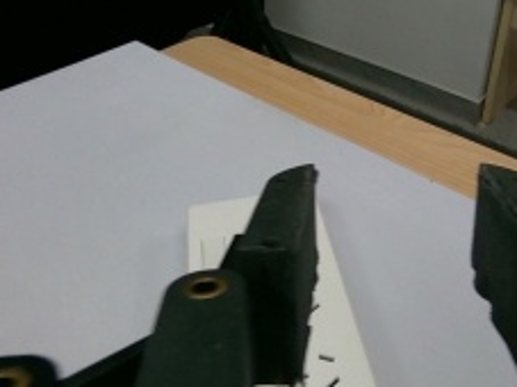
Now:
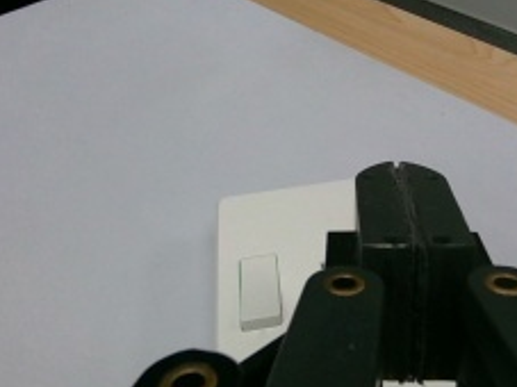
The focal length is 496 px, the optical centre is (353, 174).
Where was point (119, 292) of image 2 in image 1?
[120, 270]
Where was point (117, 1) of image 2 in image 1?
[102, 75]
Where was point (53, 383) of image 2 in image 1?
[81, 321]
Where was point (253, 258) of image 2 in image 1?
[209, 240]
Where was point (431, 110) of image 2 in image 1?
[333, 152]
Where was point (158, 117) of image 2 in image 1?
[140, 160]
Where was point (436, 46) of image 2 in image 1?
[345, 107]
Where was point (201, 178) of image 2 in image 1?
[173, 200]
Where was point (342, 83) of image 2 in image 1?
[273, 134]
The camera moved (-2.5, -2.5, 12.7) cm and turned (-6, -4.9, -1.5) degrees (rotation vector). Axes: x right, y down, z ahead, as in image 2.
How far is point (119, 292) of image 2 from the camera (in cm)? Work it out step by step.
Match in image 1: (120, 270)
Lens distortion: small
With the camera's turn undone = (120, 270) rotated by (6, 4.9, 1.5) degrees = (171, 209)
Disparity in y = 209 - 292 = -83 px
Pixels from centre = 209 - 174 = 35 px
Depth = (focal length · move down - pixels from centre · move ahead) / disparity = (496 · (-2.5) - 35 · 12.7) / (-83) = (-1240 - 444.5) / (-83) = -1684.5 / (-83) = 20.3 cm
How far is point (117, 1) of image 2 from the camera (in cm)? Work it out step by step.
Match in image 1: (102, 75)
Lens distortion: small
With the camera's turn undone = (102, 75) rotated by (6, 4.9, 1.5) degrees = (151, 19)
Disparity in x = 151 - 117 = 34 px
Pixels from centre = 151 - 353 = -202 px
Depth = (focal length · move right - pixels from centre · move ahead) / disparity = (496 · (-2.5) - (-202) · 12.7) / 34 = (-1240 - (-2565.4)) / 34 = 1325.4 / 34 = 39.0 cm
